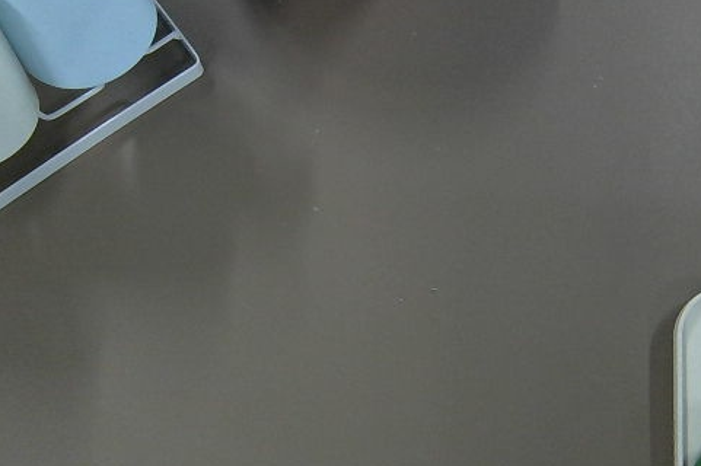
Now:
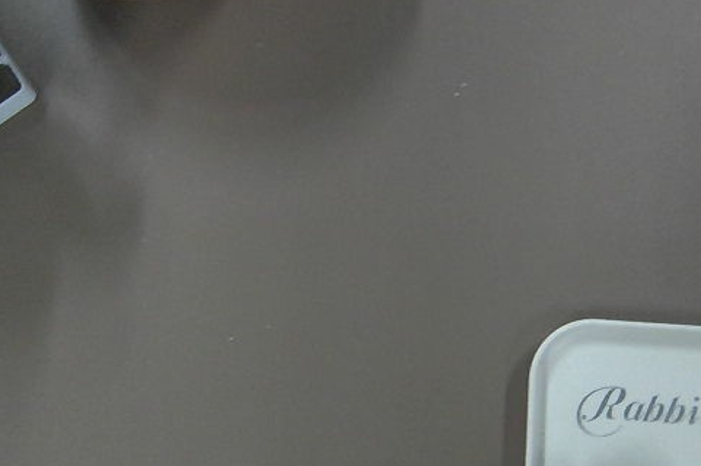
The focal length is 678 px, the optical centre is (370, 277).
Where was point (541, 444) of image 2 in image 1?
[684, 396]
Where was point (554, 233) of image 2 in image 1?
[685, 210]
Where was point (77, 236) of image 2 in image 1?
[250, 204]
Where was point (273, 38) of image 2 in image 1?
[426, 26]
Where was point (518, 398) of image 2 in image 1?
[661, 355]
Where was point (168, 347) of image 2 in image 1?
[342, 308]
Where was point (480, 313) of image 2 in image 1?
[624, 280]
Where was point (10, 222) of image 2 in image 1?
[184, 189]
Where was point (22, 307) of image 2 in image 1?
[199, 270]
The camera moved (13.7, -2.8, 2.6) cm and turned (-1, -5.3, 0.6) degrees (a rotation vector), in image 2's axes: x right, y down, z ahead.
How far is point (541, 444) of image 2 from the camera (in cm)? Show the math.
In image 1: (684, 396)
Lens distortion: small
Without the rotation = (684, 396) rotated by (1, 5.3, -0.6) degrees = (764, 386)
Parallax in x = 764 − 541 = 223 px
Pixels from centre = 764 − 370 = 394 px
Depth = (focal length × move right − pixels from centre × move ahead) / parallax = (678 × 13.7 − 394 × 2.6) / 223 = (9288.6 − 1024.4) / 223 = 8264.2 / 223 = 37.1 cm
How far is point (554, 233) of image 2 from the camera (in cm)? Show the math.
In image 1: (685, 210)
Lens distortion: small
Without the rotation = (685, 210) rotated by (1, 5.3, -0.6) degrees = (765, 191)
Parallax in x = 765 − 554 = 211 px
Pixels from centre = 765 − 370 = 395 px
Depth = (focal length × move right − pixels from centre × move ahead) / parallax = (678 × 13.7 − 395 × 2.6) / 211 = (9288.6 − 1027) / 211 = 8261.6 / 211 = 39.2 cm
